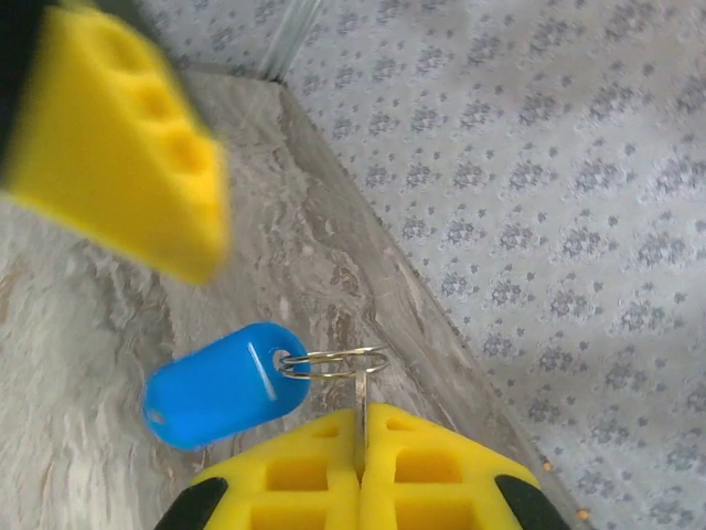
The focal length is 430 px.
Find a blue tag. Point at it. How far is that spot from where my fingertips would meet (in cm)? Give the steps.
Where the fingertips would meet: at (359, 428), depth ≈ 9.3 cm
Blue tag: at (226, 389), depth ≈ 9.5 cm
Ahead = object depth − fingertip depth = 9.5 − 9.3 = 0.2 cm
Right of the fingertips ≈ -2.9 cm
Down from the fingertips ≈ -0.8 cm
Distance = √(ahead² + right² + down²) = √(0.2² + (-2.9)² + (-0.8)²) = 3.0 cm
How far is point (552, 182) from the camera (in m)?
0.58
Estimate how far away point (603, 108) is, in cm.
52.2
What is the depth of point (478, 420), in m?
0.60
